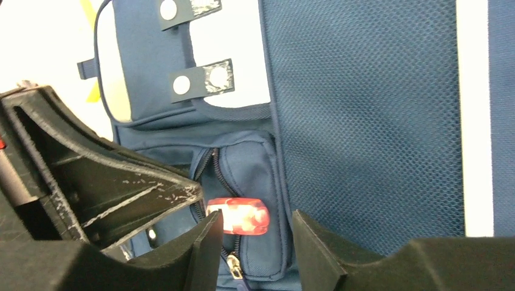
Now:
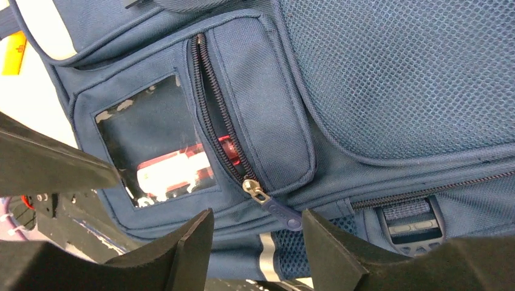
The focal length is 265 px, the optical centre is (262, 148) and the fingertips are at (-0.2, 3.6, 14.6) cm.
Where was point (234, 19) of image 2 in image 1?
[243, 141]
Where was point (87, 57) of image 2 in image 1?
[138, 125]
